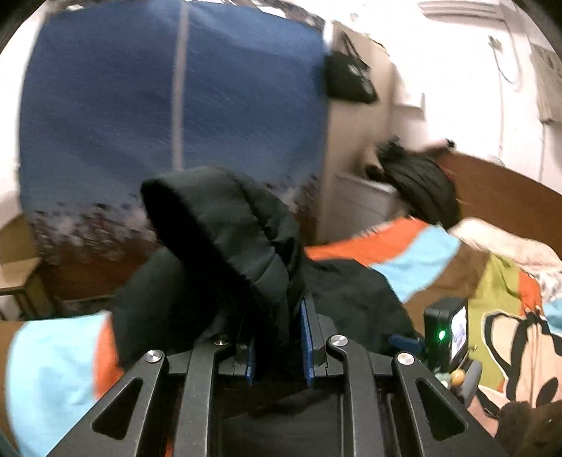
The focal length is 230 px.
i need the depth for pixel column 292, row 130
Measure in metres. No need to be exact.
~1.04 metres
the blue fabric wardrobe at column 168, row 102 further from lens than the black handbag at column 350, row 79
no
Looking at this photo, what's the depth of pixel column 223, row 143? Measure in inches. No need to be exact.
~34 inches
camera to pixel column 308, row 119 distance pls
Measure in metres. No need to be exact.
~1.08 metres
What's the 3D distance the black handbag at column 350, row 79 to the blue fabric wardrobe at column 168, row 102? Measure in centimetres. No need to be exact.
~94 centimetres
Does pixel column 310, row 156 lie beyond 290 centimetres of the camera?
no
